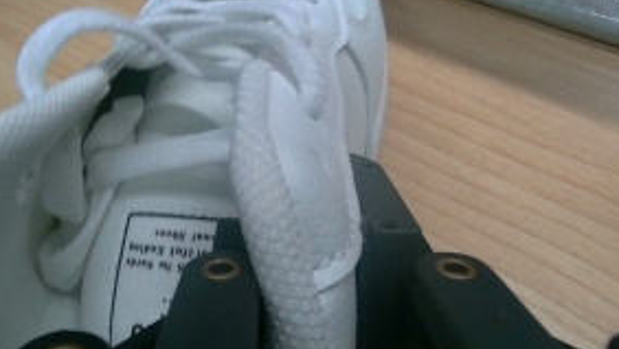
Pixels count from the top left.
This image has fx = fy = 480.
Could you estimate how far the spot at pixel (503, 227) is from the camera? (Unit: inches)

6.8 inches

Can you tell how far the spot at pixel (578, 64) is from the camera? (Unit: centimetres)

21.4 centimetres

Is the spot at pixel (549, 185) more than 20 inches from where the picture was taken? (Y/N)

N

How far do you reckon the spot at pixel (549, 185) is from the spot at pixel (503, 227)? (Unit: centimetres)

2.6 centimetres

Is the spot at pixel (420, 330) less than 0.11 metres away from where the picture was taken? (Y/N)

Y

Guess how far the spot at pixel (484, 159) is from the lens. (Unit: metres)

0.189 metres

